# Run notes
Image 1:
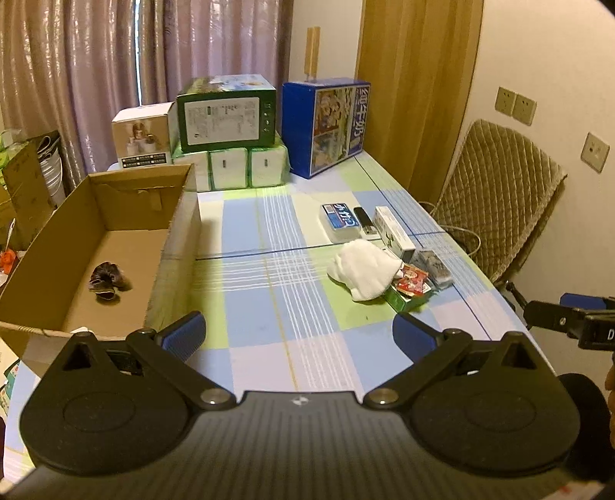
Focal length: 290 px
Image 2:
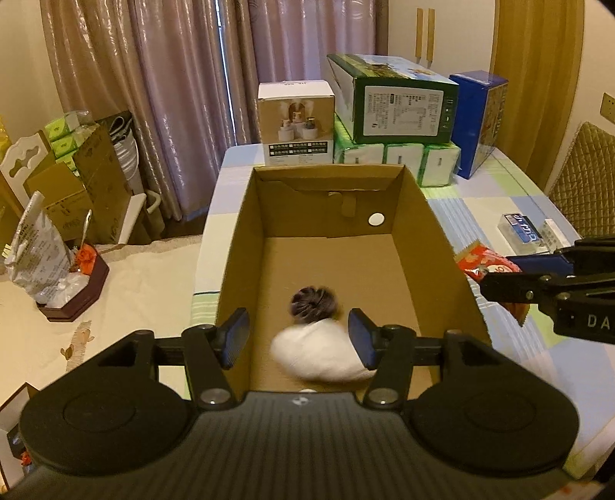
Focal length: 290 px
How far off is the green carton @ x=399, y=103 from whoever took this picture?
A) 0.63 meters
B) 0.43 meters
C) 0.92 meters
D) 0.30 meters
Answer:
B) 0.43 meters
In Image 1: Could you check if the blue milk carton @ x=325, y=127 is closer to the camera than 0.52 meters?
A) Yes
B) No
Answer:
B) No
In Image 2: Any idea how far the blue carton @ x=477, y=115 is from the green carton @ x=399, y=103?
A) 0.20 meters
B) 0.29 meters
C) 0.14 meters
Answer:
A) 0.20 meters
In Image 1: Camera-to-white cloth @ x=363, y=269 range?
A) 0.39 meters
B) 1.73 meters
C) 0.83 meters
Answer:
A) 0.39 meters
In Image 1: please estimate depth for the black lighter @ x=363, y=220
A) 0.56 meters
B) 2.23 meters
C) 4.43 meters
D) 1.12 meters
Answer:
A) 0.56 meters
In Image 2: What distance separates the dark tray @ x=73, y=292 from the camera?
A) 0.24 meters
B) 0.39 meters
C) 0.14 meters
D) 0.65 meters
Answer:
D) 0.65 meters
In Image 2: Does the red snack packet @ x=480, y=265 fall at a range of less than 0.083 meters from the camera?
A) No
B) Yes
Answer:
A) No
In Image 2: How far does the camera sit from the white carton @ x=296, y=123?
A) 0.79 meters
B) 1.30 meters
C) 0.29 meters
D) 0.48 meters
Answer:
D) 0.48 meters
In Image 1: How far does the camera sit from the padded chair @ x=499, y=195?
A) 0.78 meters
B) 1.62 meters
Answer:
A) 0.78 meters
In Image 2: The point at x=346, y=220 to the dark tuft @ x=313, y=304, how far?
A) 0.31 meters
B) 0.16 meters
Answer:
B) 0.16 meters
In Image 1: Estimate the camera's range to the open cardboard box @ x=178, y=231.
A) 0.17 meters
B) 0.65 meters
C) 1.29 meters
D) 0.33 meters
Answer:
D) 0.33 meters
